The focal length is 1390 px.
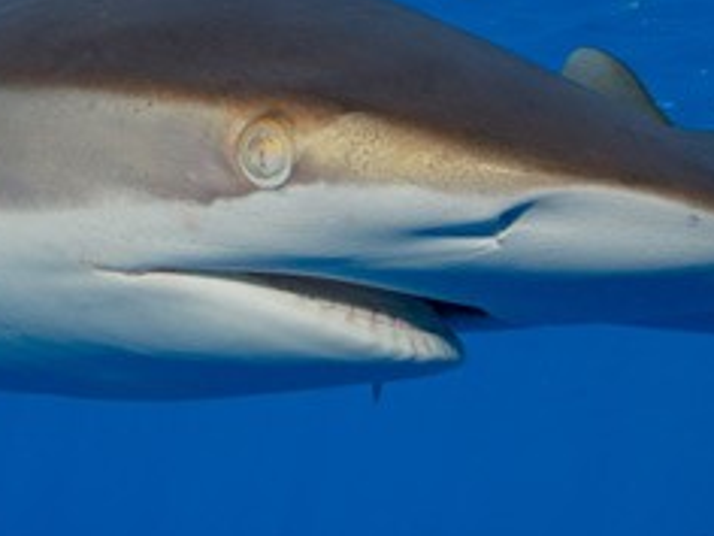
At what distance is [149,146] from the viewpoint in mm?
1885

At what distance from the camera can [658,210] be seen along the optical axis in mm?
1647

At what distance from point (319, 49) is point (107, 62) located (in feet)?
1.02

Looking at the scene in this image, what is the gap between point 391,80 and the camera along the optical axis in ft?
6.23

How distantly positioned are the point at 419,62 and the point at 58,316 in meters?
0.66

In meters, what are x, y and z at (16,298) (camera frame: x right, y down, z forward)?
(-0.53, 0.05, 2.12)

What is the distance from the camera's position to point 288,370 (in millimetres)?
2121

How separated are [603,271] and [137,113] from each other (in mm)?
645

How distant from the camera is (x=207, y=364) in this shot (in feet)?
6.96

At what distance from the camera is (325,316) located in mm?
1944

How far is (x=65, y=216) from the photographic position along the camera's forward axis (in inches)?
76.2

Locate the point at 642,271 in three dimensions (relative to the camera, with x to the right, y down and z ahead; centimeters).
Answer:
(33, 0, 175)

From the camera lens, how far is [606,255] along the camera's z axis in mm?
1725

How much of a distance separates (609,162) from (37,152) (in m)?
0.80

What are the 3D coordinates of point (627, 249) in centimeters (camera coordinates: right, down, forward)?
(31, -2, 171)

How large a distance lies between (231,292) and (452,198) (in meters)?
0.40

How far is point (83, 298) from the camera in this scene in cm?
204

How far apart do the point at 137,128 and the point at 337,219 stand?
12.8 inches
